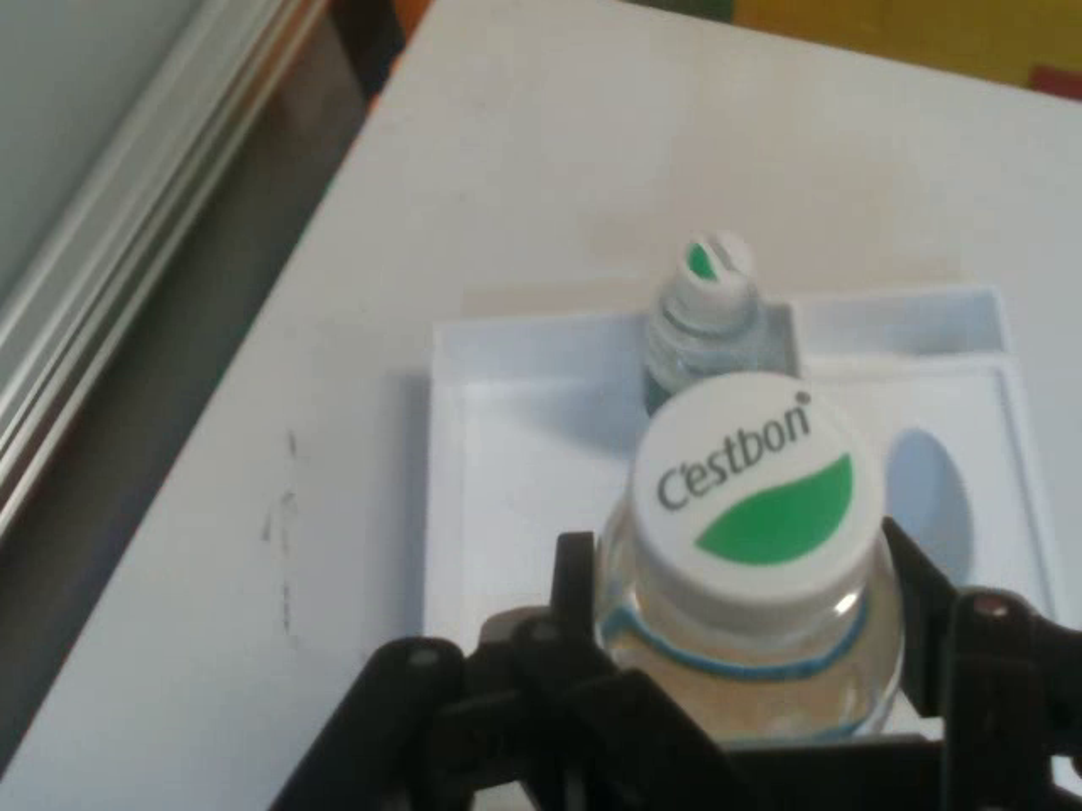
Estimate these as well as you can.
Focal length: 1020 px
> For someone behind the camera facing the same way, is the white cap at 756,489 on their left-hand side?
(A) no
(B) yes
A
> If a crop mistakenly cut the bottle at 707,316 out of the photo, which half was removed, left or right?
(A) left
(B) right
B
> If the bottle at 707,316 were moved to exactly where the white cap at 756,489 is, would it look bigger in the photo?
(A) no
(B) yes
B
